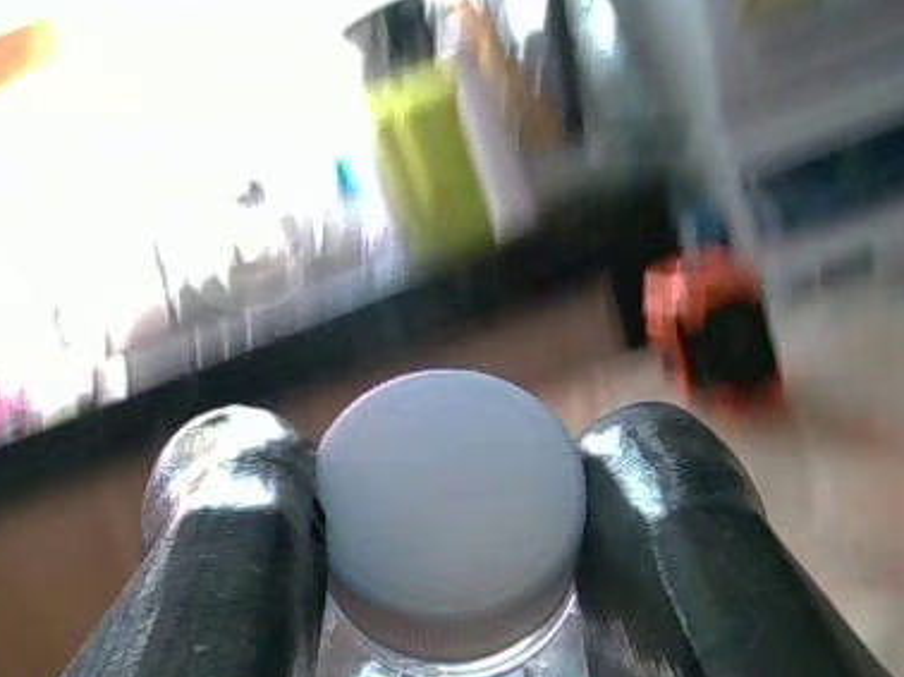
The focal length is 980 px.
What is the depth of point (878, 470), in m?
0.551
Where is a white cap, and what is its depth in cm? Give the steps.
Location: (448, 467)
Edge pixels: (450, 371), (450, 659)
Span in pixels = 659 − 371 = 288 px
Physical span ≈ 2.9 cm
Distance from the camera = focal length × physical span ÷ span in pixels = 980 × 2.9 ÷ 288 = 9.9 cm
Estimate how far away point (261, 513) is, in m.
0.080
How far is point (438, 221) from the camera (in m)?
1.199
